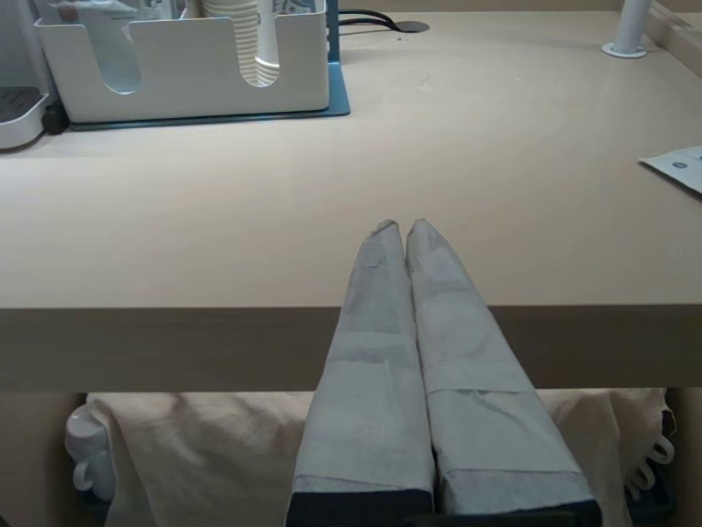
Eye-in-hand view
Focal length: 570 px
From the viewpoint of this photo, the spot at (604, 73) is 27.6 in away.
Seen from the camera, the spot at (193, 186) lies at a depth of 19.8 in.
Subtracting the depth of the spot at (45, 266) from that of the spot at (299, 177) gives 3.6 in.
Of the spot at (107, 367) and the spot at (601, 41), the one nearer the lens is the spot at (107, 367).
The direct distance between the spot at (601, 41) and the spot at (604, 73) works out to 4.8 in.
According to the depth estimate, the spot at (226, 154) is 21.6 in from the camera.
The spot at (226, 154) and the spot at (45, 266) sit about 7.8 in from each other.
